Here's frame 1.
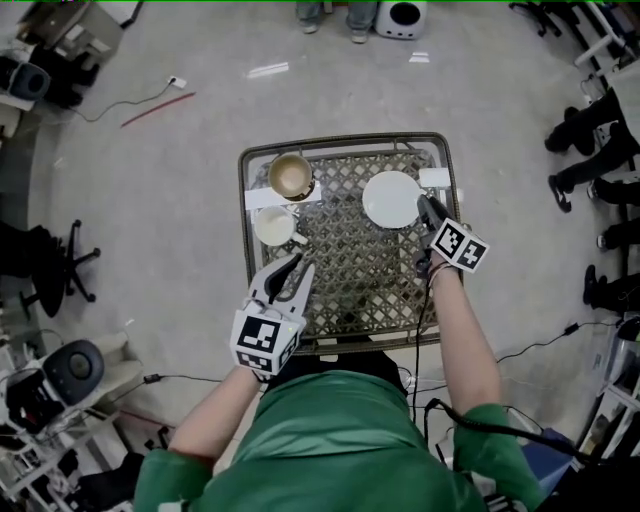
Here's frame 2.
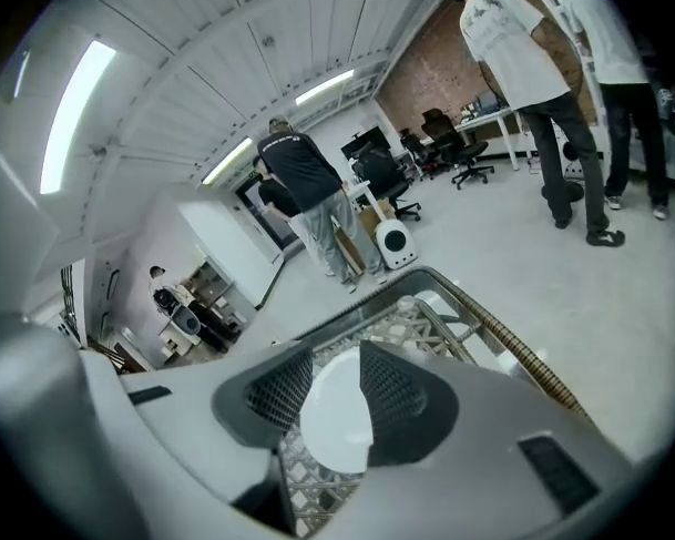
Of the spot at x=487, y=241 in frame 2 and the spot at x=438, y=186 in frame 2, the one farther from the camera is the spot at x=438, y=186 in frame 2.
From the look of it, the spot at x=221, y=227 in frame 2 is 3.07m from the camera.
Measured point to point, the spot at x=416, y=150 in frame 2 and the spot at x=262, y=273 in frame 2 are 4.24m apart.
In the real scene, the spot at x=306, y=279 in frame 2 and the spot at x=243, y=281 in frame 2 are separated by 1.27m, point to point.
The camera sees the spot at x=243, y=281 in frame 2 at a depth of 2.91m.
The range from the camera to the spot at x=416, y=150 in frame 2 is 2.75m.
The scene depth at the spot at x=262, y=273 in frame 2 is 3.64m.
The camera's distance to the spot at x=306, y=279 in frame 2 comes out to 2.73m.
